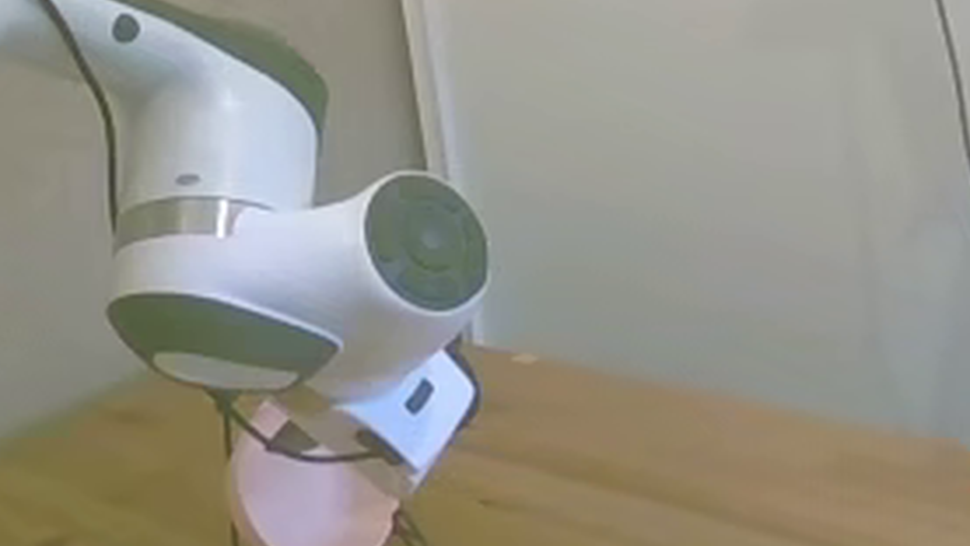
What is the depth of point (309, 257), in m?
0.63
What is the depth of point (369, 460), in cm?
81.9
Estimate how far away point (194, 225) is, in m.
0.64
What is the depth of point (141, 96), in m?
0.68
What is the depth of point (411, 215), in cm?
64.6
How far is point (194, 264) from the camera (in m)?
0.63
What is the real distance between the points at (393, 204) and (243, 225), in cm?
7.1
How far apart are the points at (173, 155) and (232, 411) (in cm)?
29.4
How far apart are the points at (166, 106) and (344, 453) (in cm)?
26.7
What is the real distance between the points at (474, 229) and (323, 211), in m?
0.07
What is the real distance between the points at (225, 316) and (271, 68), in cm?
13.2
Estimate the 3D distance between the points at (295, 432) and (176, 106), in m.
0.28
